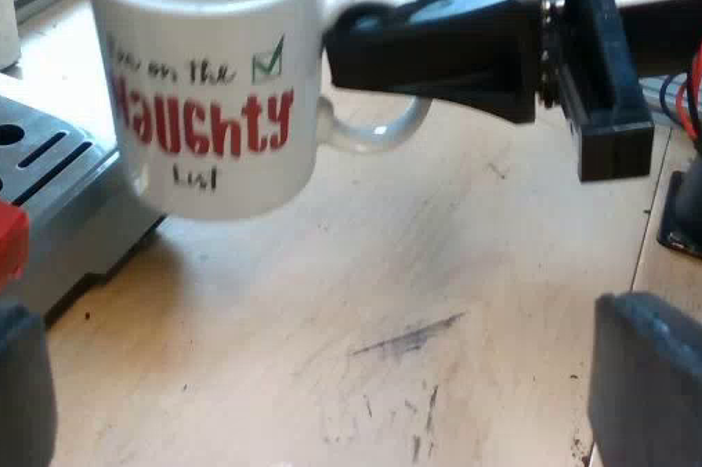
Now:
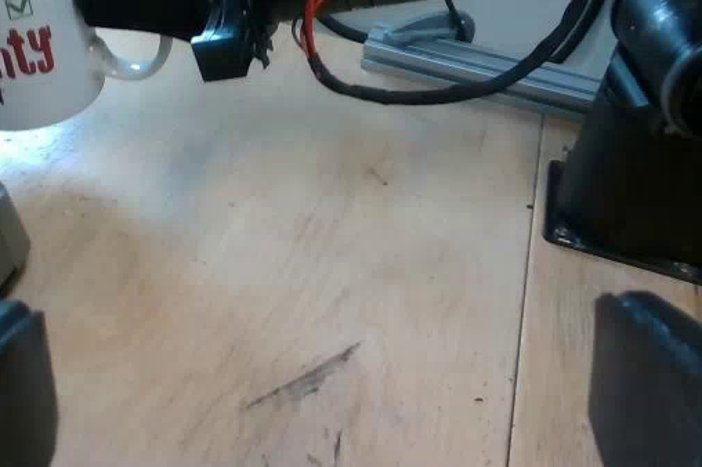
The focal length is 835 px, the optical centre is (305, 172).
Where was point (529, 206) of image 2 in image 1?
[647, 211]
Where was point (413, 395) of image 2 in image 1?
[510, 365]
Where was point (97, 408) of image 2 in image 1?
[223, 336]
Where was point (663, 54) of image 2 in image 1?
out of view
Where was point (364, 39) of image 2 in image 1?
hidden
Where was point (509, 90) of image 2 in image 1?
hidden
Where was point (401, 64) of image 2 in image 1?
hidden
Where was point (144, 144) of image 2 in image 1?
hidden
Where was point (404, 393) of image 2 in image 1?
[501, 361]
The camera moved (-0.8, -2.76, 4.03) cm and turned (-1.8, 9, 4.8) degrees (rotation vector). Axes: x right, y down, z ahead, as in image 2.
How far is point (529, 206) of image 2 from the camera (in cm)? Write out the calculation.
Match in image 1: (647, 211)
Lens distortion: small
Corrected for the turn = (647, 211) rotated by (1.8, -9, -4.8) degrees = (503, 161)
Parallax in y = 161 − 206 = -45 px
Pixels from centre = 161 − 172 = -11 px
Depth = (focal length × move down − pixels from centre × move ahead) ÷ parallax = (835 × (-2.76) − (-11) × 4.03) ÷ (-45) = (-2304.6 − (-44.33)) ÷ (-45) = -2260.27 ÷ (-45) = 50.2 cm
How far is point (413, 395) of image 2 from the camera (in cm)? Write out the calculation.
Match in image 1: (510, 365)
Lens distortion: small
Corrected for the turn = (510, 365) rotated by (1.8, -9, -4.8) degrees = (388, 321)
Parallax in y = 321 − 395 = -74 px
Pixels from centre = 321 − 172 = 149 px
Depth = (focal length × move down − pixels from centre × move ahead) ÷ parallax = (835 × (-2.76) − 149 × 4.03) ÷ (-74) = (-2304.6 − 600.47) ÷ (-74) = -2905.07 ÷ (-74) = 39.3 cm
